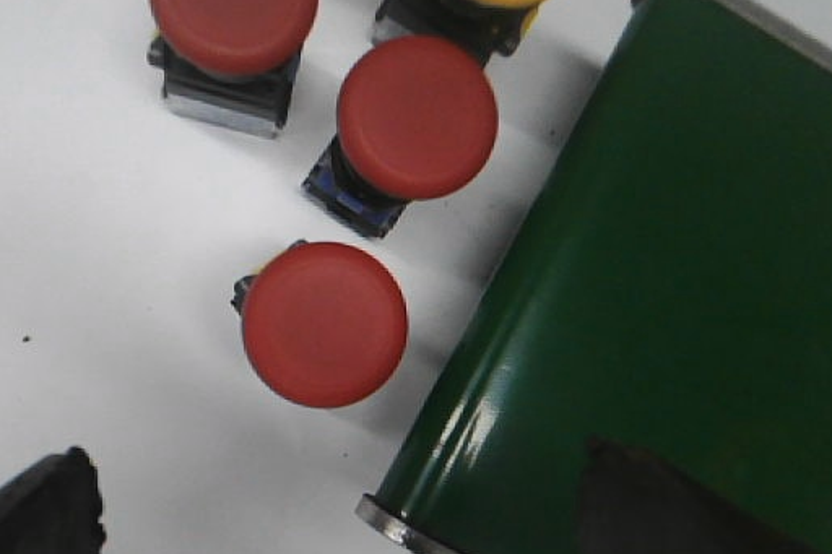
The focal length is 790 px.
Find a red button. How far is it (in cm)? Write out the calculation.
Position in the image: (324, 312)
Edge pixels: (242, 324), (407, 324)
Size in pixels = 407 − 242 = 165 px
Physical size ≈ 3.9 cm
Distance from the camera = focal length × physical size / size in pixels = 790 × 3.9 / 165 = 18.7 cm
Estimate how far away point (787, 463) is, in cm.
20.9
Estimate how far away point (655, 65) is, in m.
0.206
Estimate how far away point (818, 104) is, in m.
0.213
